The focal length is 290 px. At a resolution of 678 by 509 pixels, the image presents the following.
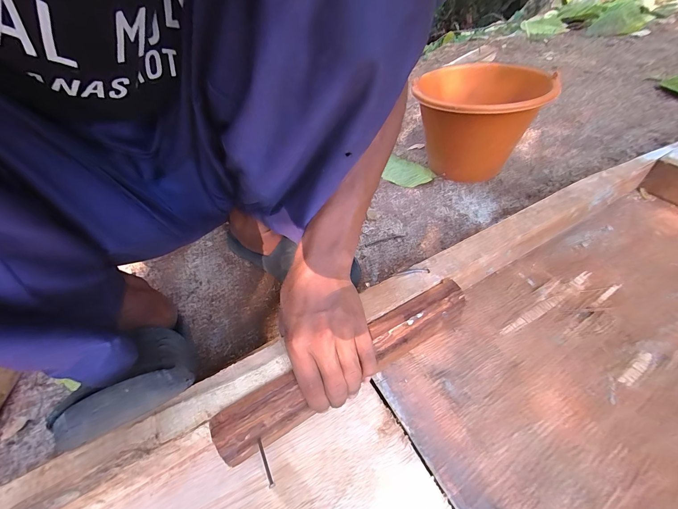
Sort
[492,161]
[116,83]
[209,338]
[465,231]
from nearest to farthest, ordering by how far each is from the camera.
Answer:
[116,83]
[209,338]
[465,231]
[492,161]

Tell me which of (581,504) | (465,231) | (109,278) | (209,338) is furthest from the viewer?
(465,231)

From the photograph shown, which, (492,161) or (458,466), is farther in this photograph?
(492,161)

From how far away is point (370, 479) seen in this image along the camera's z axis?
10.34 inches

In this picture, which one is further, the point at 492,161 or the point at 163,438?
the point at 492,161

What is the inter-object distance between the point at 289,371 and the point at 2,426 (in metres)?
0.395

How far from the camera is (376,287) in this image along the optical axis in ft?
1.084

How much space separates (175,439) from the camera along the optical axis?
0.250 meters

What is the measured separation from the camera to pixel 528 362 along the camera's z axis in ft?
1.028

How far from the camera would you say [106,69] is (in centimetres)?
18.0

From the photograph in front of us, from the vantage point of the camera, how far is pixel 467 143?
581mm

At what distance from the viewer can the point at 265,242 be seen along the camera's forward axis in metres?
0.449

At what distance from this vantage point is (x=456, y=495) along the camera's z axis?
24.7 cm

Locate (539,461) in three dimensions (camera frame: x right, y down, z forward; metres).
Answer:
(0.179, 0.186, 0.258)

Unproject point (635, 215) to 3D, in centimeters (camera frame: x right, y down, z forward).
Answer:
(47.8, -6.3, 46.4)

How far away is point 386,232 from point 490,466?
35.9cm

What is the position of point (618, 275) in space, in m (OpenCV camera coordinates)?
(0.368, 0.028, 0.378)

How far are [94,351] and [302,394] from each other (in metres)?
0.174

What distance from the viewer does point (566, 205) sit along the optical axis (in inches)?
15.65

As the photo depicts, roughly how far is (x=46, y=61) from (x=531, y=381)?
18.13 inches

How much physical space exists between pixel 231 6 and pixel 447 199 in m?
0.511

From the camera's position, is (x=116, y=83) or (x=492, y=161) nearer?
(x=116, y=83)

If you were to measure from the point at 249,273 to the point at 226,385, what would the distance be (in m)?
0.244
